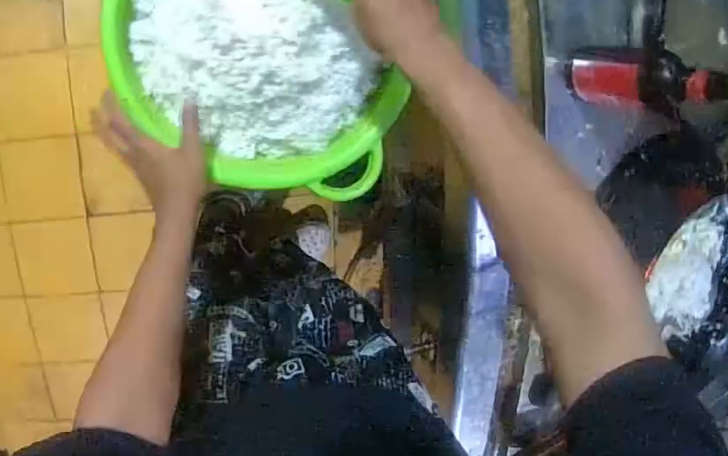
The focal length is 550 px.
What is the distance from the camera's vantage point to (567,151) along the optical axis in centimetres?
70.7

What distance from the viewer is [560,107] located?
68.4 centimetres

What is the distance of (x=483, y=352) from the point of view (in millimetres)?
689

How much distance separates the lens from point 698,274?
76.9 cm

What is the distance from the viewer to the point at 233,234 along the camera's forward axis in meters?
1.12

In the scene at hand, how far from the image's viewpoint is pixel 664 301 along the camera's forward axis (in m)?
0.76

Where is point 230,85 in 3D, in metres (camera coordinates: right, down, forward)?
(-0.143, -0.154, 0.567)

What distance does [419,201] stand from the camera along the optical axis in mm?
847

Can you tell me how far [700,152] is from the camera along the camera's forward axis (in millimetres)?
770

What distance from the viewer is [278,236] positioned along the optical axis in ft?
4.17
